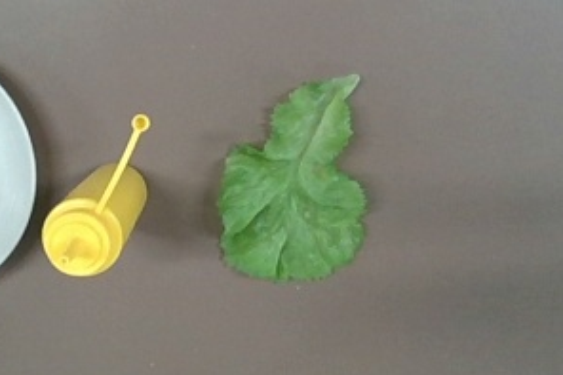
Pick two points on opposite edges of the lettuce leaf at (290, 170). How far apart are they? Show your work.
Real size ≈ 14.1 cm
Edges: (286, 100), (297, 280)
Apparent size = √((297 - 286)² + (280 - 100)²) = 180 px
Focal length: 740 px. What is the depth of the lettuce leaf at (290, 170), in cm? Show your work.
Depth = focal length × real size / apparent size = 740 × 14.1 / 180 = 58.0 cm
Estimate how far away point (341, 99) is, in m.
0.546
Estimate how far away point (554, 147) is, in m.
0.563
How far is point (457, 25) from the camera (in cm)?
54.9
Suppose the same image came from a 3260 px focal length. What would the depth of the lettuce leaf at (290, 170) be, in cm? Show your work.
Depth = focal length × real size / apparent size = 3260 × 14.1 / 180 = 255.4 cm
